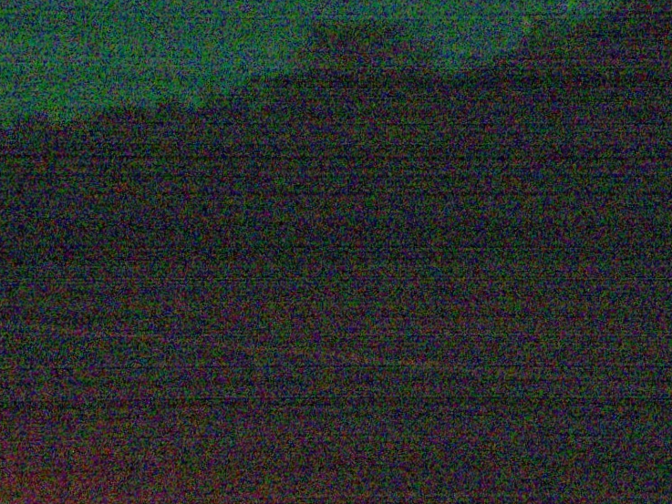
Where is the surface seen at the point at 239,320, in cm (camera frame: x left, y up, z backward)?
(168, -117, -1647)

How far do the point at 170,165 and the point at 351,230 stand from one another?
41.0 ft

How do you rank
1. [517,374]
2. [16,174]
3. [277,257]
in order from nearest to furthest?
1. [517,374]
2. [277,257]
3. [16,174]

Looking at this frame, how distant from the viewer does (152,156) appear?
6007cm

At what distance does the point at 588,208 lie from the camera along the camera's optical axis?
41.1 meters

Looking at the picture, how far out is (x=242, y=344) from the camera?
564 inches

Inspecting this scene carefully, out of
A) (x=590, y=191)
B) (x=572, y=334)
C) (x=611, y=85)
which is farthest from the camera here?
(x=611, y=85)

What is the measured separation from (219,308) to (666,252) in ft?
91.2

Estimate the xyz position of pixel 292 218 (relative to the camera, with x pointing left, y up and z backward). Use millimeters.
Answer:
(2399, 1859, -52795)

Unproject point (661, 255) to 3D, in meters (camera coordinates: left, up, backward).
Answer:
(-14.54, -0.18, -39.31)

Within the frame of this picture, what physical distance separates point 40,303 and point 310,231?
32.2 m

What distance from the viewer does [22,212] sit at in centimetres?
8153

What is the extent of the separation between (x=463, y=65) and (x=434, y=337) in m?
61.0

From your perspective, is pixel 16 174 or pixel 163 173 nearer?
pixel 163 173

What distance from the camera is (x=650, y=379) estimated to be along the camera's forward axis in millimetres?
9492

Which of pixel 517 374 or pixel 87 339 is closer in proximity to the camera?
pixel 517 374

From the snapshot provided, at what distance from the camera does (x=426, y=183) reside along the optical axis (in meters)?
50.2

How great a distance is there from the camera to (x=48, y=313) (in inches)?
848

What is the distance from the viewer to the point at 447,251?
152 feet

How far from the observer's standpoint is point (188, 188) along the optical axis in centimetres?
6218

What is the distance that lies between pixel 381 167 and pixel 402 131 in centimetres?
659

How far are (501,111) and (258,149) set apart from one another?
1567cm

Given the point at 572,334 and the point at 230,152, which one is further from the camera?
the point at 230,152
